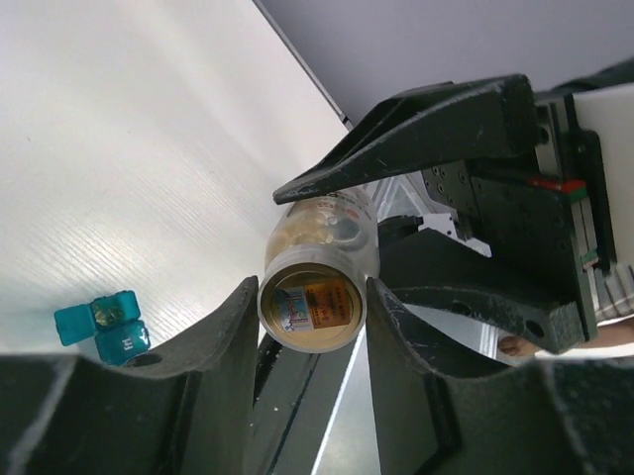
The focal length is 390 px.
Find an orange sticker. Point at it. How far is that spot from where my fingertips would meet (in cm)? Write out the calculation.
Where the fingertips would meet: at (315, 286), depth ≈ 14.9 cm
Orange sticker: at (329, 304), depth ≈ 14.1 cm
Ahead = object depth − fingertip depth = 14.1 − 14.9 = -0.8 cm
Right of the fingertips ≈ 0.5 cm
Down from the fingertips ≈ 0.5 cm
Distance = √(ahead² + right² + down²) = √((-0.8)² + 0.5² + 0.5²) = 1.1 cm
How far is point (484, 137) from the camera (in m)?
0.118
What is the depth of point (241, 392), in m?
0.090
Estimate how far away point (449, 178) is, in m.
0.183
